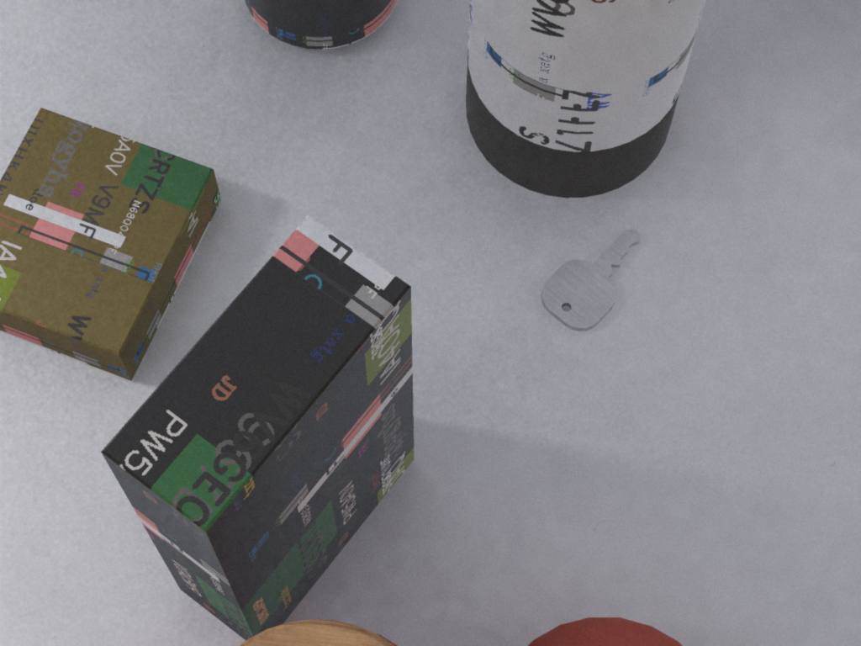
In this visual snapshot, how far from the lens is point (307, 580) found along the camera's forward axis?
0.605 meters

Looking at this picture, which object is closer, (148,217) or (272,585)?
(272,585)

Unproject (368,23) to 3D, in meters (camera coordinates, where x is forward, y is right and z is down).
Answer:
(0.699, -0.026, -0.128)

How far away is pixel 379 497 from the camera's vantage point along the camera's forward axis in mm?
626

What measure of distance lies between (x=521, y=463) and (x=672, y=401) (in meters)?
0.065

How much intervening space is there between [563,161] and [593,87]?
5.9 cm

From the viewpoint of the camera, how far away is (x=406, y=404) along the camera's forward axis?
572 millimetres

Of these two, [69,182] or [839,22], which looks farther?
[839,22]

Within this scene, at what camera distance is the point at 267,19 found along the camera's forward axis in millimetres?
697

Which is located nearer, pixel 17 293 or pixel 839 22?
pixel 17 293

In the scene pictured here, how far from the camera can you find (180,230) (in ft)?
2.118

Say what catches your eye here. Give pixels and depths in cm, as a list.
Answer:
- key (586,286): 66.5 cm

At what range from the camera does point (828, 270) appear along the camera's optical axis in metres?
0.671

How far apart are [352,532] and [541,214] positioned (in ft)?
0.515

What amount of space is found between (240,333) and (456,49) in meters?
0.270

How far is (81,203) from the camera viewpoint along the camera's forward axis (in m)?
0.650

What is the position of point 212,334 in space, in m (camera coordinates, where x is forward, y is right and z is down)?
(0.480, -0.064, 0.003)

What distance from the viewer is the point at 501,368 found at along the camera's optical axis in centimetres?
65.4
